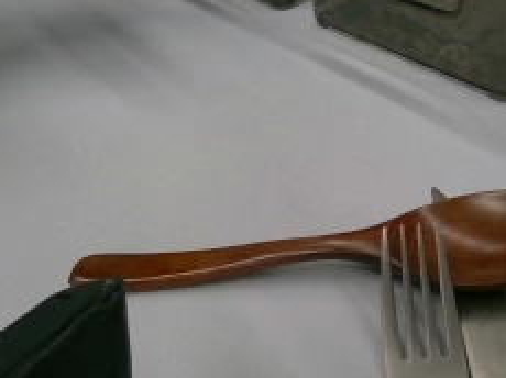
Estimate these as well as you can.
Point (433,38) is 18 millimeters above the tabletop.
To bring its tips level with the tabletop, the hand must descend 43 millimeters.
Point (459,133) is 0 millimeters above the tabletop.
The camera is 134 millimeters above the tabletop.
